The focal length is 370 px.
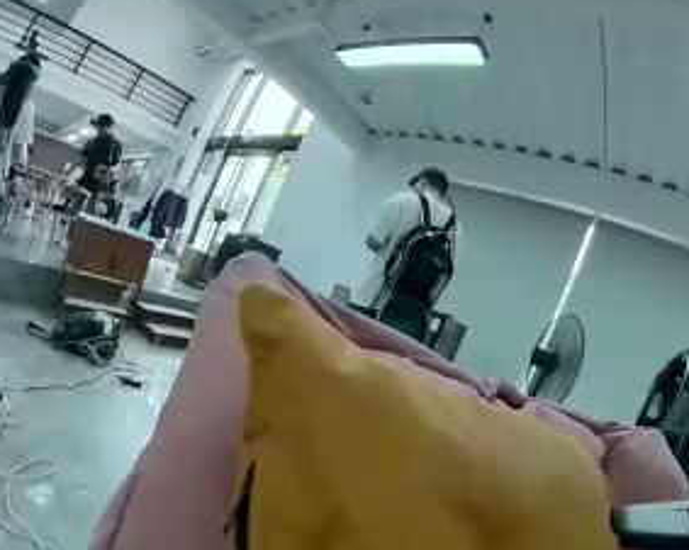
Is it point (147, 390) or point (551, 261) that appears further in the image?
point (551, 261)

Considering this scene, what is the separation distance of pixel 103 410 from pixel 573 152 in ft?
13.26

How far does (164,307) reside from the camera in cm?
347.1

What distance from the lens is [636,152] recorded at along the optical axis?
2560 mm

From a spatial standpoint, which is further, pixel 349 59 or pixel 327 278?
pixel 327 278

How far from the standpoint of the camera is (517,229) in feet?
11.93

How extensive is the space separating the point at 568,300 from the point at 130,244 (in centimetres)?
387.4

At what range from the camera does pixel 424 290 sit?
6.649ft

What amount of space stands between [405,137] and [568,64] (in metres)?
2.45

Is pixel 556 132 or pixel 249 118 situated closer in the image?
pixel 556 132

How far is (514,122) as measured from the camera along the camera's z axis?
10.586 feet

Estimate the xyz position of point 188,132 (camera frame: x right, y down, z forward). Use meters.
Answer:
(-3.333, -3.130, 8.060)

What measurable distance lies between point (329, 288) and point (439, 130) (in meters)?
2.21

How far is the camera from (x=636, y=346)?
2.66m

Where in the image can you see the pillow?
[419, 507]

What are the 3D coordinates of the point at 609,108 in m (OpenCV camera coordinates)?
(1.860, -1.379, 2.344)

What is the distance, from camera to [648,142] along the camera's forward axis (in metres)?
2.36

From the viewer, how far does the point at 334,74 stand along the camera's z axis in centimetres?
386.3
